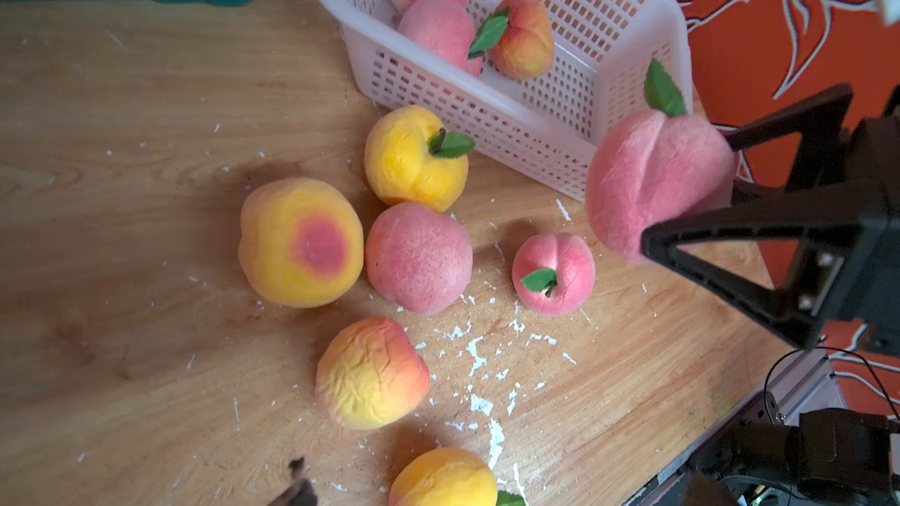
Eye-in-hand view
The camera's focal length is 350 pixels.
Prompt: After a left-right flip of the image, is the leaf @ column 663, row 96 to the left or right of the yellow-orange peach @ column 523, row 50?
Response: Left

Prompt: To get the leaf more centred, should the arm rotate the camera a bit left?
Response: No

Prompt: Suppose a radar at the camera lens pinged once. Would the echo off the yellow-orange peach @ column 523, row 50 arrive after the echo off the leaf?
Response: Yes

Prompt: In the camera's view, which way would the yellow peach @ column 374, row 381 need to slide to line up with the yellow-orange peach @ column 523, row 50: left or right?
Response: Right

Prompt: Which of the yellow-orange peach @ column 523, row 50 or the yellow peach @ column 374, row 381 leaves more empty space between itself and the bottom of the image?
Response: The yellow-orange peach

